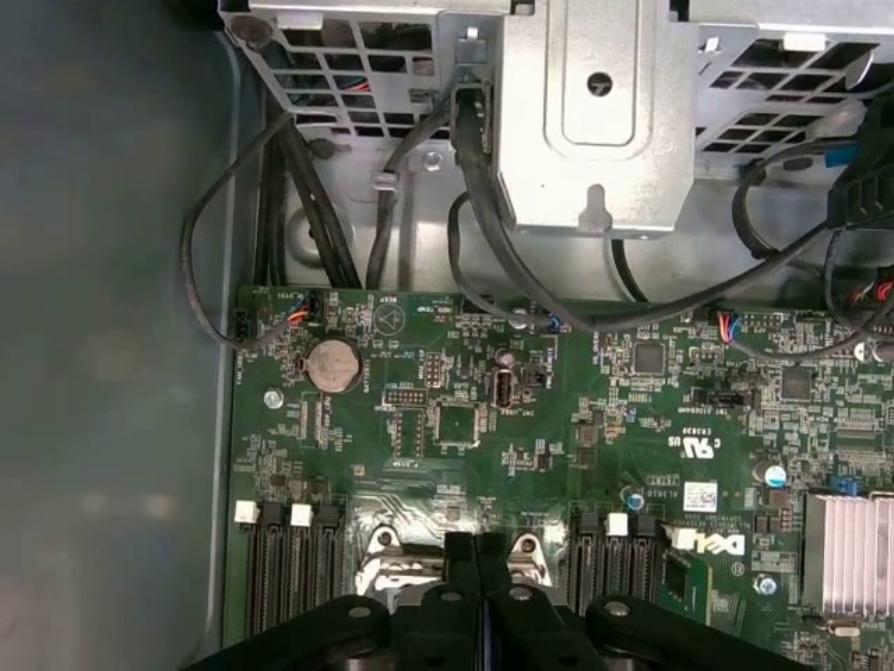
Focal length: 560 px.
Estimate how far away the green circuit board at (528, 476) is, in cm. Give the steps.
True span: about 24.9 cm
Edges: (229, 463), (867, 492)
Span in pixels = sqrt((867 - 229)^2 + (492 - 463)^2) = 639 px
Distance from the camera = focal length * true span / span in pixels = 560 * 24.9 / 639 = 21.8 cm
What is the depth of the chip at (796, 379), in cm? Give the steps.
True span: about 1.3 cm
Edges: (795, 400), (798, 367)
Span in pixels = sqrt((798 - 795)^2 + (400 - 367)^2) = 33 px
Distance from the camera = focal length * true span / span in pixels = 560 * 1.3 / 33 = 22.1 cm
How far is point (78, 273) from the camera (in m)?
0.130
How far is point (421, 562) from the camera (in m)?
0.205
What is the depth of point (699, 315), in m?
0.215
